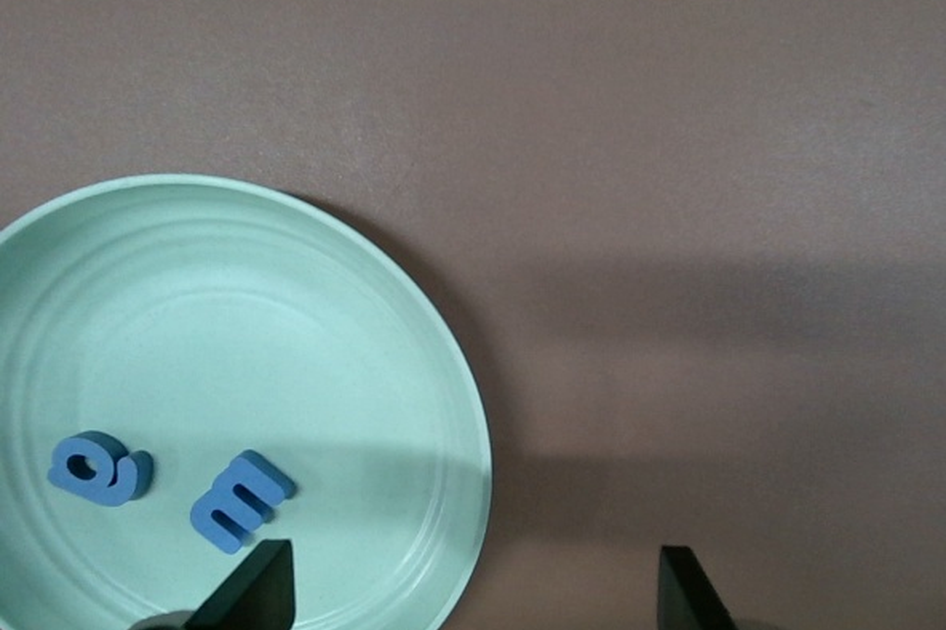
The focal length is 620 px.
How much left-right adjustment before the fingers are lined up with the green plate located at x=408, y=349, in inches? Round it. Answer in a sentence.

The lateral shift required before the jaws line up with the green plate located at x=408, y=349 is 1in to the left.

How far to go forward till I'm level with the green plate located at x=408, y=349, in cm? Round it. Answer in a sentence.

In the pointing direction, the distance still to close between the jaws and the green plate located at x=408, y=349 is 6cm.

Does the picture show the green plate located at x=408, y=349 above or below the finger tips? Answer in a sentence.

The green plate located at x=408, y=349 appears above the finger tips in the picture.

